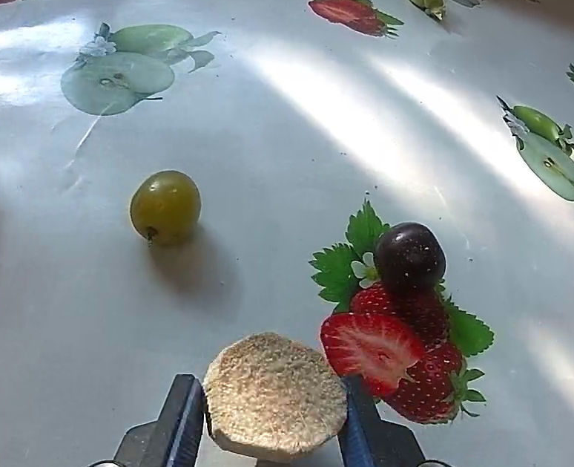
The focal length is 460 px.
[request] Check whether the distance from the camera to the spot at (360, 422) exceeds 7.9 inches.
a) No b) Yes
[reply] a) No
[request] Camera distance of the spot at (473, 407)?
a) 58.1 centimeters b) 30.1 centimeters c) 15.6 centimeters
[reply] c) 15.6 centimeters
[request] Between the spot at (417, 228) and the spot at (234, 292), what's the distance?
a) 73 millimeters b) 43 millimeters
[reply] a) 73 millimeters
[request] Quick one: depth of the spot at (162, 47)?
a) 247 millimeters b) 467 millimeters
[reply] a) 247 millimeters
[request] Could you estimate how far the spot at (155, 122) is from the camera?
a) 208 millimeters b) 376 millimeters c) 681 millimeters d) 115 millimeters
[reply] a) 208 millimeters
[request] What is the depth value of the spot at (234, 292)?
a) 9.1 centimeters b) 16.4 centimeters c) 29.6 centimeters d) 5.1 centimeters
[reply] b) 16.4 centimeters
